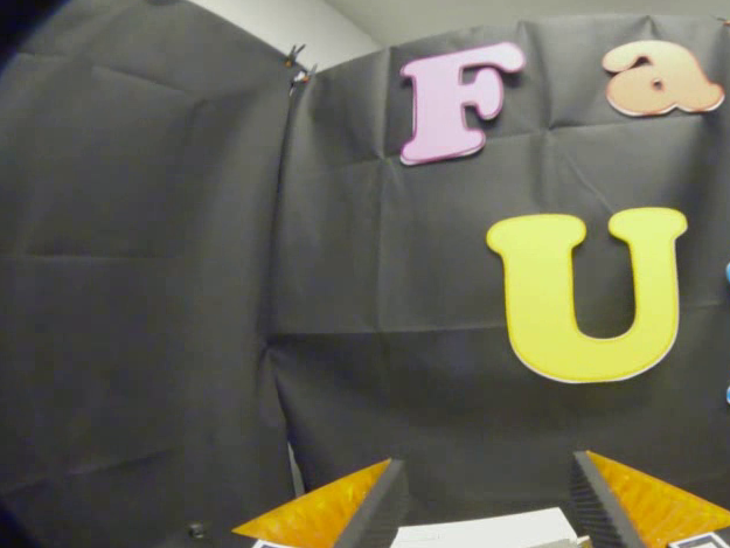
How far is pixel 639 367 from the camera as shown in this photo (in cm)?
46.6

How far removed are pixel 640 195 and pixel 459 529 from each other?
0.642 meters

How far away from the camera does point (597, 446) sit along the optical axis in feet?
1.574

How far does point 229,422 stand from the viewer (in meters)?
0.680

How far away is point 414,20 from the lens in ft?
5.883

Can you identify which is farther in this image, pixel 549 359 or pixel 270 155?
pixel 270 155

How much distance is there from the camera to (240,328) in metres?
0.762

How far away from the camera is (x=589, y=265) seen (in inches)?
21.62

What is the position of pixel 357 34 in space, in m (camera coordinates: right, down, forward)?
(-0.192, -1.680, 1.904)

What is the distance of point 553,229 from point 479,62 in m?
0.498

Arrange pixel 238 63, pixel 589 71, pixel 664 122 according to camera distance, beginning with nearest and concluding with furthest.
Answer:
pixel 664 122 → pixel 589 71 → pixel 238 63

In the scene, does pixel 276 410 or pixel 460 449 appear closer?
pixel 460 449

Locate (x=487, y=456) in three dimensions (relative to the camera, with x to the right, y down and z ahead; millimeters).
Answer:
(200, 377, 574)

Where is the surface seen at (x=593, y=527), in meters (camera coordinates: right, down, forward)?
(0.067, 0.097, 0.078)

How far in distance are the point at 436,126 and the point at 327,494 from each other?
0.781 meters

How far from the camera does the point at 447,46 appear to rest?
760 millimetres

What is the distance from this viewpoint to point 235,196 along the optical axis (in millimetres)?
808

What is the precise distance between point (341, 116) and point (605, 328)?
2.648ft

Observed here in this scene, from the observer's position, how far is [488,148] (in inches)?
26.61

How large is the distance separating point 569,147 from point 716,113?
0.342m

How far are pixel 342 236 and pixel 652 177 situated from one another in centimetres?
63.1

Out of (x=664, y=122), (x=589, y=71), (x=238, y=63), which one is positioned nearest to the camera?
(x=664, y=122)

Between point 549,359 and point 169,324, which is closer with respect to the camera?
point 549,359
